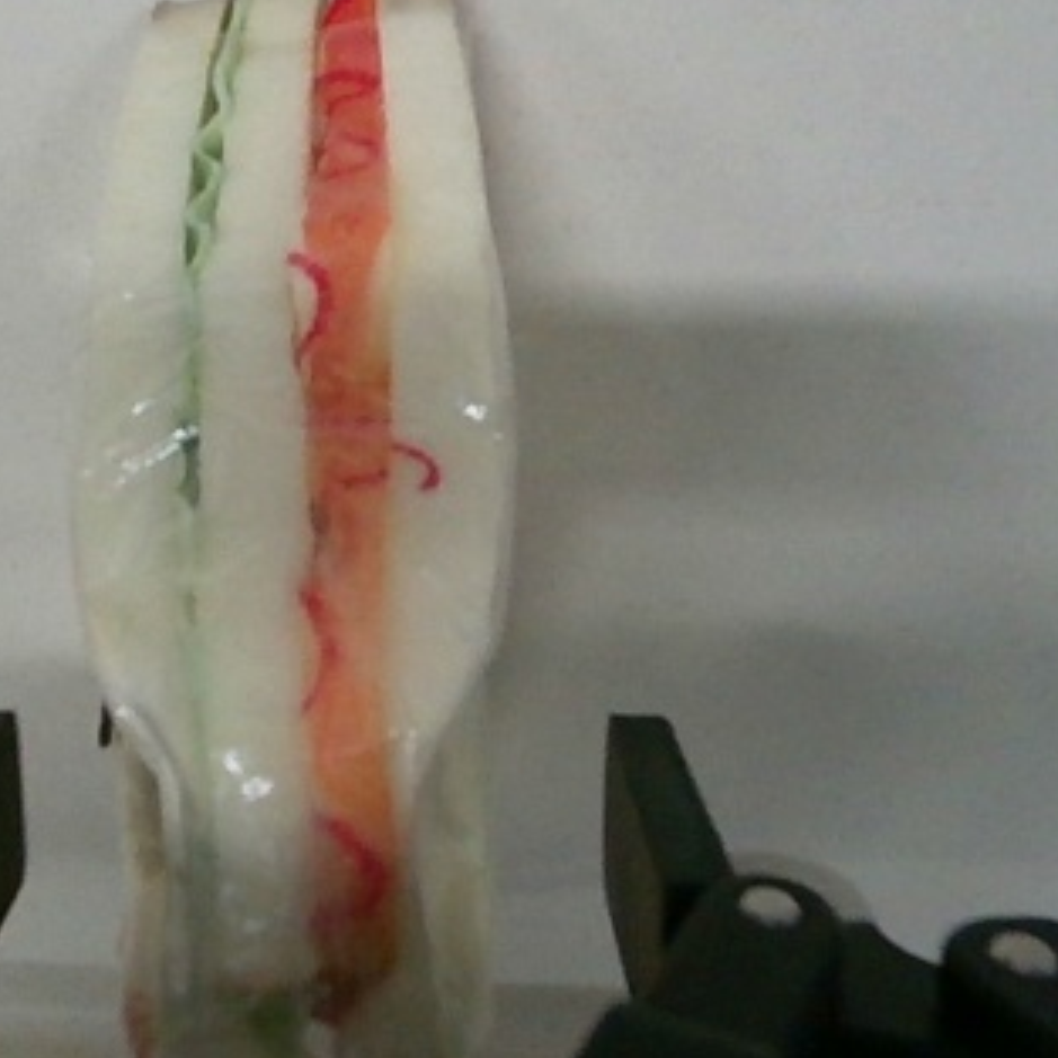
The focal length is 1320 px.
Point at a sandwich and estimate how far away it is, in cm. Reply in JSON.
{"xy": [312, 529], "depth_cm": 14.2}
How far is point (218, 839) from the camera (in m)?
0.134
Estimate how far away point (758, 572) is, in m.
0.215
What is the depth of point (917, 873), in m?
0.224
